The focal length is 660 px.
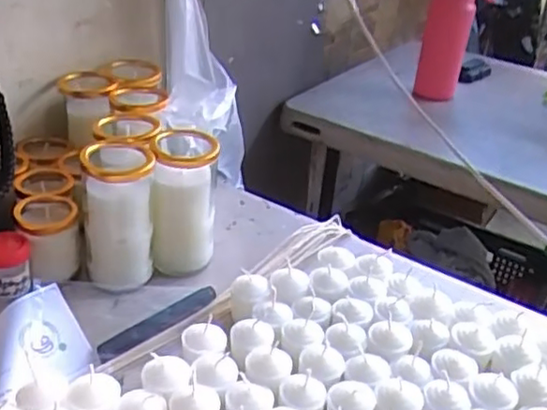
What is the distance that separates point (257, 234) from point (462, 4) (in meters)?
0.696

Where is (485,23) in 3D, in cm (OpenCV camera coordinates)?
(85.4, -73.0, 263.3)

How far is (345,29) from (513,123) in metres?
0.497

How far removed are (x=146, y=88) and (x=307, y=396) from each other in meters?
0.477

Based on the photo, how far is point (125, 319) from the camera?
634 mm

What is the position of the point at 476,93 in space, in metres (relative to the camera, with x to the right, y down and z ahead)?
(0.431, -0.238, 1.391)

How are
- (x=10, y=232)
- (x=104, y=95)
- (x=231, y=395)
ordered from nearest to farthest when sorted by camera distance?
(x=231, y=395), (x=10, y=232), (x=104, y=95)

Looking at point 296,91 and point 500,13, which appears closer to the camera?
point 296,91

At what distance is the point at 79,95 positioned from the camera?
800 mm

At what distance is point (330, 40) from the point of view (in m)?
1.523

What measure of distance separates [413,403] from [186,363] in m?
0.187

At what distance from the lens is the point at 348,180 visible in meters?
1.898

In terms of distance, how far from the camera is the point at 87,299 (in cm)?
63.4

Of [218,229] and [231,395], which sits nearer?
[231,395]

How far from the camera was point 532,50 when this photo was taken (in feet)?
8.725

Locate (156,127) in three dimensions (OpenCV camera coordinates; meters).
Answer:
(-0.124, -0.082, 0.699)

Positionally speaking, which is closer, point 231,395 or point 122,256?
point 231,395

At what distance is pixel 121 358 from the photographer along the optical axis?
59.0 centimetres

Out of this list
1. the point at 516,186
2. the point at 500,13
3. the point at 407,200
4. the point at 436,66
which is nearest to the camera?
the point at 516,186

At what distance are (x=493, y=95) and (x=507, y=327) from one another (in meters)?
0.871

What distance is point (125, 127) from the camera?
0.720m

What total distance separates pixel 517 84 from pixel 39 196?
1.103m

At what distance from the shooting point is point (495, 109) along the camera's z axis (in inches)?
51.92
